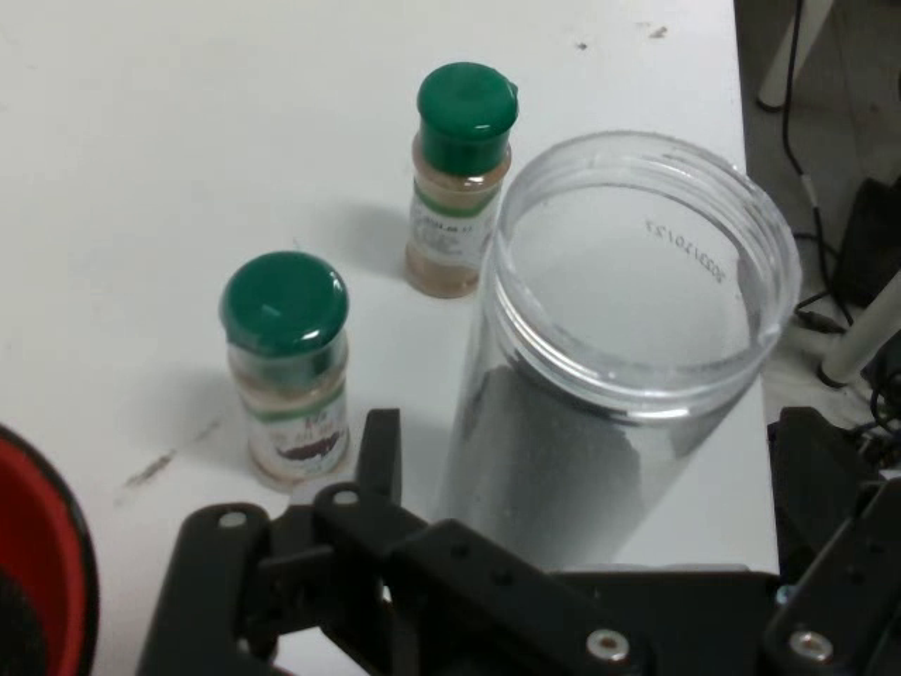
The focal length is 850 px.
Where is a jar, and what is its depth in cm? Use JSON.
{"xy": [607, 382], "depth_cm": 16.2}
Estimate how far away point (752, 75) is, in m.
1.269
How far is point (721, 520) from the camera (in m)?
0.330
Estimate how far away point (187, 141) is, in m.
0.409
